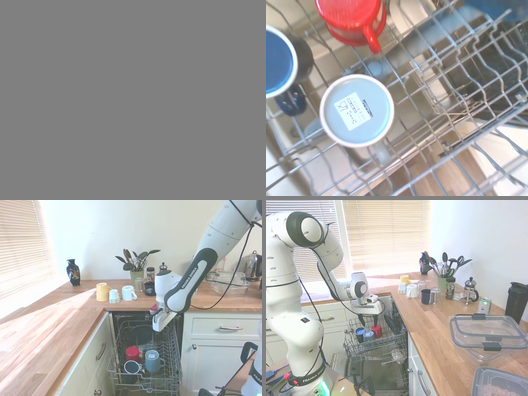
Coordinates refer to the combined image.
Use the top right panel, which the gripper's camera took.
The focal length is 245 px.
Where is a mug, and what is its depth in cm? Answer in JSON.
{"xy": [356, 110], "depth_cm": 25.4}
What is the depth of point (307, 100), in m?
0.373
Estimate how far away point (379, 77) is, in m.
0.372
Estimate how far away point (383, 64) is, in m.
0.369
